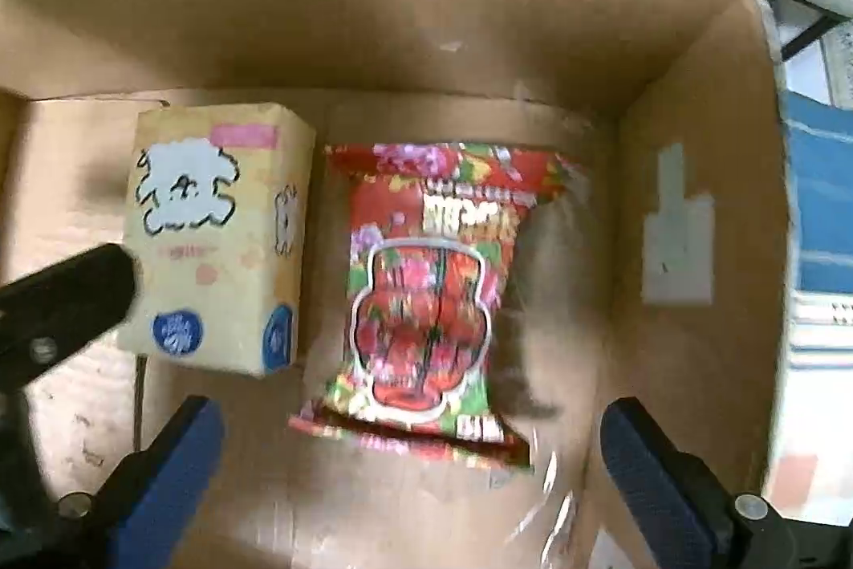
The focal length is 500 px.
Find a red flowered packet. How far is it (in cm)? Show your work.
Position in the image: (431, 281)
Edges: (411, 440), (450, 142)
Span in the image = √((450 − 411)² + (440 − 142)²) = 301 px
Physical span ≈ 10.1 cm
Distance = focal length × physical span / span in the image = 500 × 10.1 / 301 = 16.8 cm
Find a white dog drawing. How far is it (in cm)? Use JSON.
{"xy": [187, 180], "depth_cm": 15.6}
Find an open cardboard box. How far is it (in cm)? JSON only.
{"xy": [703, 217], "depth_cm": 12.0}
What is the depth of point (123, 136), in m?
0.206
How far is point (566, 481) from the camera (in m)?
0.184
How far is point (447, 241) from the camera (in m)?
0.160
